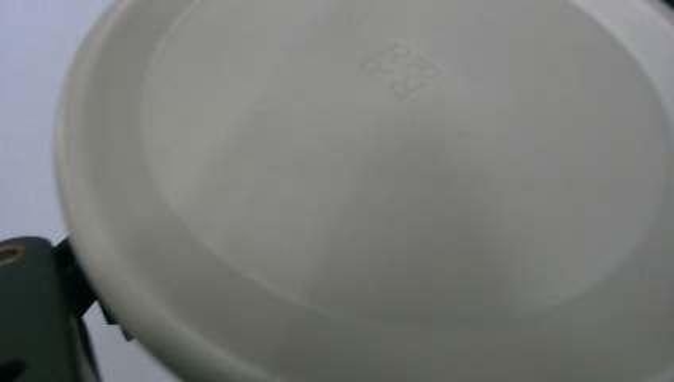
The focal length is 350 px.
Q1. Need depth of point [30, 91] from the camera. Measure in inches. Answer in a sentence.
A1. Along the camera's viewing axis, point [30, 91] is 9.0 in out.

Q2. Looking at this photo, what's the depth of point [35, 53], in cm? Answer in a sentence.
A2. From the lens, point [35, 53] is about 24.5 cm away.

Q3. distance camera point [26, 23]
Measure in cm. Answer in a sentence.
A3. Point [26, 23] sits 26.0 cm from the camera.

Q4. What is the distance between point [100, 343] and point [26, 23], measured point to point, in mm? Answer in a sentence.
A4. As the crow flies, point [100, 343] to point [26, 23] is 254 mm.

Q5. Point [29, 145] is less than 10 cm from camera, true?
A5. No

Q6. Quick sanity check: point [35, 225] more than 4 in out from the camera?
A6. Yes

